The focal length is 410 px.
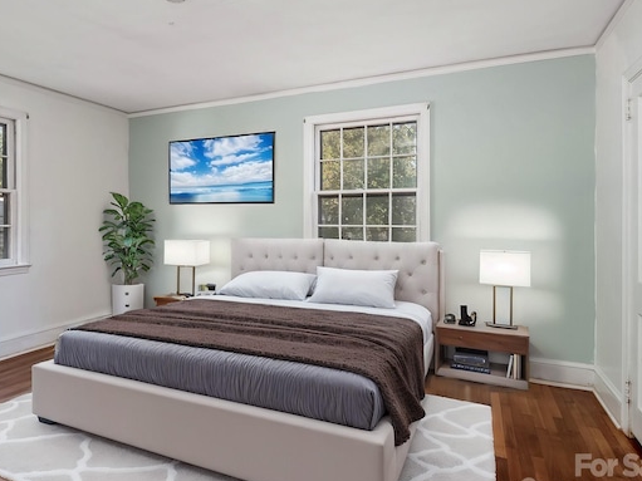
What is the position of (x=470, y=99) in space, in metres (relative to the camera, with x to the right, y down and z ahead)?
(1.30, -1.24, 3.59)

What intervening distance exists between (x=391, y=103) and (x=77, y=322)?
410 cm

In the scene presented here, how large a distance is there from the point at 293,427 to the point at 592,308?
2.72 m

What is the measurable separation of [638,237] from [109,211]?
16.2 feet

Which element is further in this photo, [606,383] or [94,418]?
[606,383]

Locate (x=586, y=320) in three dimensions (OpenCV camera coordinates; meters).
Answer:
(2.10, 0.63, 3.36)

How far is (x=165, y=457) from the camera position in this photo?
7.37ft

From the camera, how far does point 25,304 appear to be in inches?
155

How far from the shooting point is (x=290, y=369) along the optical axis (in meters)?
1.97

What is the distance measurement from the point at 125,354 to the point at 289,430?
1097 millimetres

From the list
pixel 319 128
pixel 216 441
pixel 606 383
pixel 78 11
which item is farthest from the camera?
pixel 319 128

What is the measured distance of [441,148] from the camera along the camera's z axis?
3.71 meters

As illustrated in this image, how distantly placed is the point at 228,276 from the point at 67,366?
223cm

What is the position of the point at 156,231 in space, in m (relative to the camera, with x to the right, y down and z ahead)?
(-2.06, -0.11, 5.01)

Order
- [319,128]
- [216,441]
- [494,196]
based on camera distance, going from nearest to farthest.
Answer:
1. [216,441]
2. [494,196]
3. [319,128]

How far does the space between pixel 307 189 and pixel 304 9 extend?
1.86 m

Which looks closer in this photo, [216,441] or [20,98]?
[216,441]

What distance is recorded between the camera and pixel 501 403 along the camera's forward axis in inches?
119

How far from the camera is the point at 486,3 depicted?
2588mm

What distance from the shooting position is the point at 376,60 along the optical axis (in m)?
3.50

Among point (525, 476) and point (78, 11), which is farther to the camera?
point (78, 11)

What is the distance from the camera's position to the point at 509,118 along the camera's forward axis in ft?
11.4

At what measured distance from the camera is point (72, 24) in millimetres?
2725
